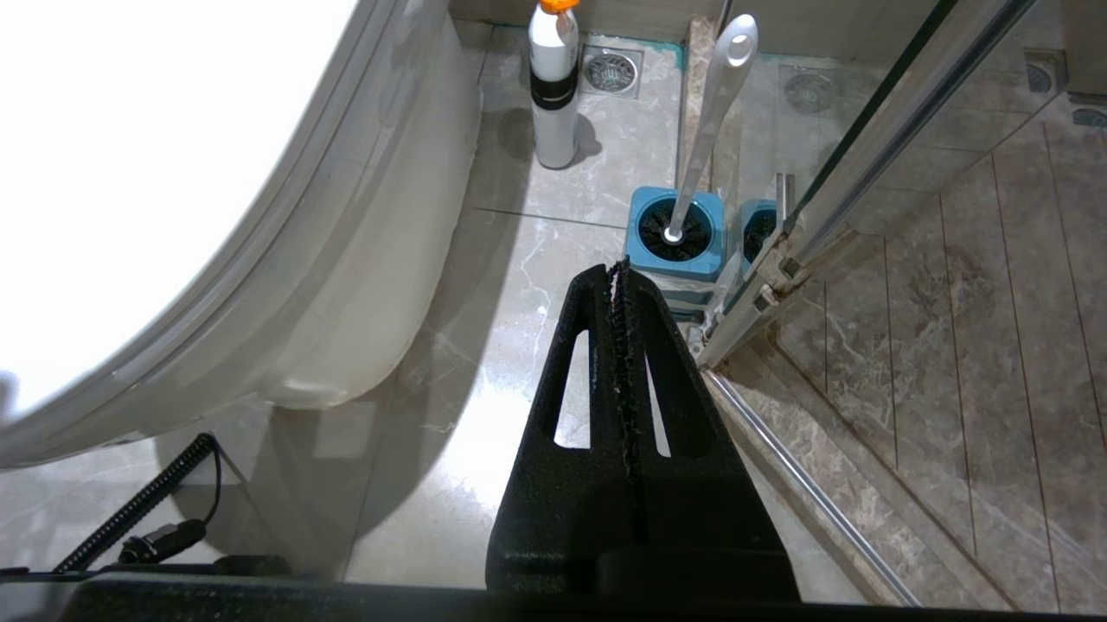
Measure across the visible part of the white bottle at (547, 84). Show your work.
True span ~ 5.6 cm
Edges: (530, 84), (576, 84)
Span in pixels = 576 - 530 = 46 px
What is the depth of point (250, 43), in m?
0.333
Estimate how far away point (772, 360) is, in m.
0.661
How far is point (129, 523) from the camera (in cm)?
64.2
